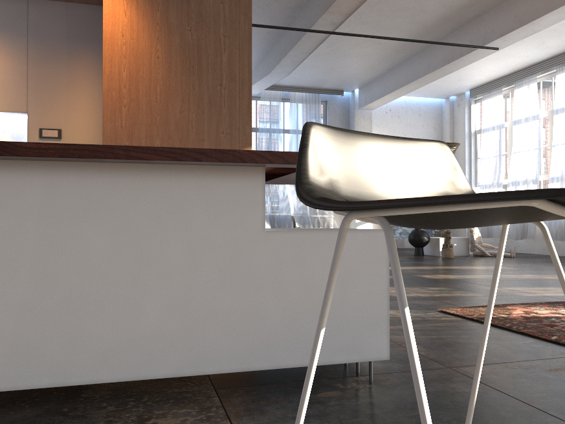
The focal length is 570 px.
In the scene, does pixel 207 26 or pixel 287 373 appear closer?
pixel 287 373

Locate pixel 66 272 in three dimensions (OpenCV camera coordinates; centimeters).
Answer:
(-77, 22, 210)

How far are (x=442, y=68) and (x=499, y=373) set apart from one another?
861 centimetres

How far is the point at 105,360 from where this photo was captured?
83.8 inches

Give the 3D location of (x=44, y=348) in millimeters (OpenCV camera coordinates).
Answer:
(-840, 483, 2081)

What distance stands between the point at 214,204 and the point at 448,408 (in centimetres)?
117

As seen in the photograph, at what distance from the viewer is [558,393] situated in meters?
2.24

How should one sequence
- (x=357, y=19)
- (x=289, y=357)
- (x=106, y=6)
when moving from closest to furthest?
(x=289, y=357) → (x=106, y=6) → (x=357, y=19)

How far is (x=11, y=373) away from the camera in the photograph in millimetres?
2053

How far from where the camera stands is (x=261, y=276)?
2.28 m

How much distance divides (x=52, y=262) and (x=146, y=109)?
234 cm

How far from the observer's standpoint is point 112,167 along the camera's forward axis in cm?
215

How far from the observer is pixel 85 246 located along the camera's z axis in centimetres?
212

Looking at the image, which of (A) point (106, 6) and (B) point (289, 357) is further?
(A) point (106, 6)

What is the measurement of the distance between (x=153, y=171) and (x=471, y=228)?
10079 mm

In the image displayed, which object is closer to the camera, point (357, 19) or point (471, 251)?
point (357, 19)

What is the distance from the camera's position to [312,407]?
213 cm

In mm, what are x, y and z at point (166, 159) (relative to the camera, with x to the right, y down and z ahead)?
(-413, -187, 2076)

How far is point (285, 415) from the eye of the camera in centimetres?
205

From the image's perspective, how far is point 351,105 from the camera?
1440 cm

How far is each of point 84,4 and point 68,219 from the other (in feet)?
10.4

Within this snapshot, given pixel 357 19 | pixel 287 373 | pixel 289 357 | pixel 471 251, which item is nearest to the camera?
pixel 289 357

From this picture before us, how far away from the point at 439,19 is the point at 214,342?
27.2ft
